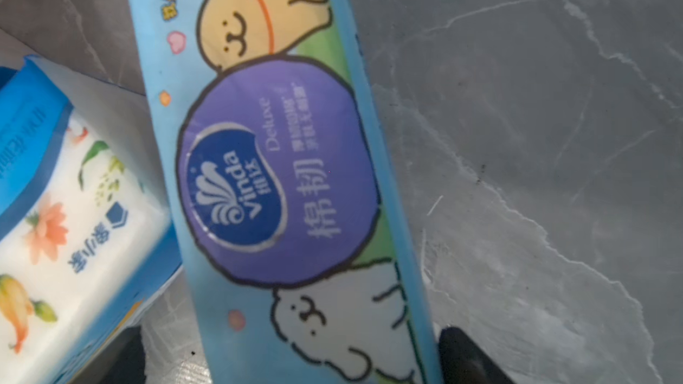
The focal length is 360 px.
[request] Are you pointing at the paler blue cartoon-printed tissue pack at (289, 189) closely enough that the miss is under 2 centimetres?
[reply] No.
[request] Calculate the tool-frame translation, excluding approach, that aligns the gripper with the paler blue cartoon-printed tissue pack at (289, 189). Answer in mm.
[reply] Left: 1 millimetre, then up: 41 millimetres.
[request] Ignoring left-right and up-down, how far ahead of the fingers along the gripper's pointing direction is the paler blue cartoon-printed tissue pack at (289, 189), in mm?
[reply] Approximately 8 millimetres.
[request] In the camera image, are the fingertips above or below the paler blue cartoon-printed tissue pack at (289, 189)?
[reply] In the camera image, the fingertips are below the paler blue cartoon-printed tissue pack at (289, 189).
